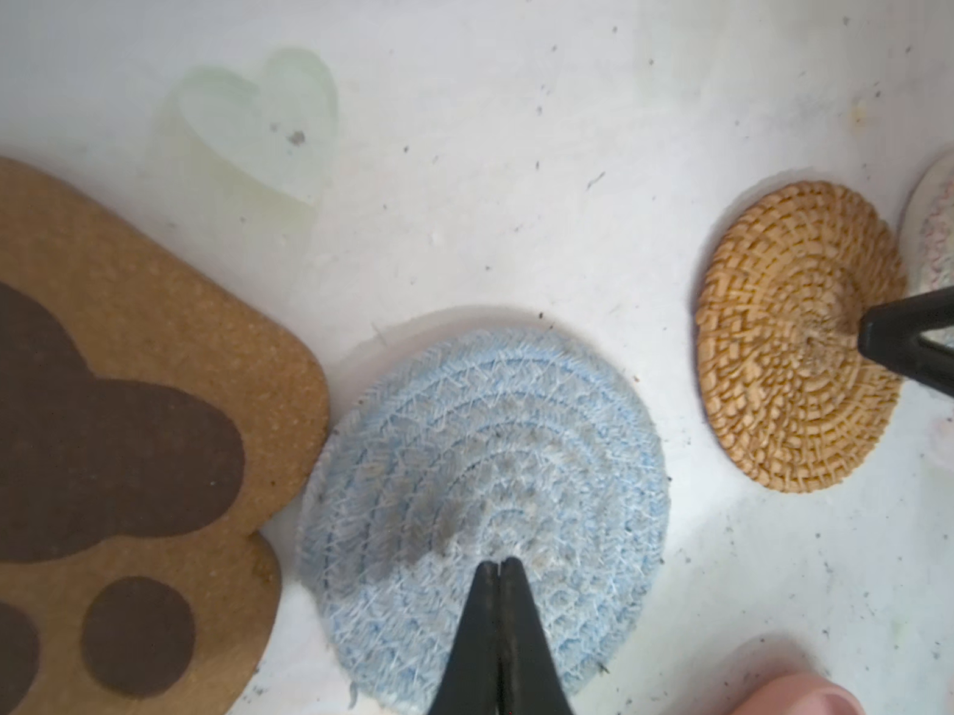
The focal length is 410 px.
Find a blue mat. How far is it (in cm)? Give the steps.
Pixel: (487, 482)
Endpoints: (297, 540), (668, 493)
Size in pixels = √((668 - 297)² + (540 - 493)²) = 374 px
Physical size ≈ 10.7 cm
Depth = focal length × physical size / size in pixels = 410 × 10.7 / 374 = 11.7 cm
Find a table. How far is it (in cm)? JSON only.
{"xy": [501, 189], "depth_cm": 11.6}
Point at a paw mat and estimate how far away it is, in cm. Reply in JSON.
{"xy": [89, 412], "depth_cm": 8.3}
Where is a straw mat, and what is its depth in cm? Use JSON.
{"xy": [797, 335], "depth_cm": 14.9}
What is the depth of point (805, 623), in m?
0.166
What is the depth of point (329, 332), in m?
0.103
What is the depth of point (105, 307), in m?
0.084
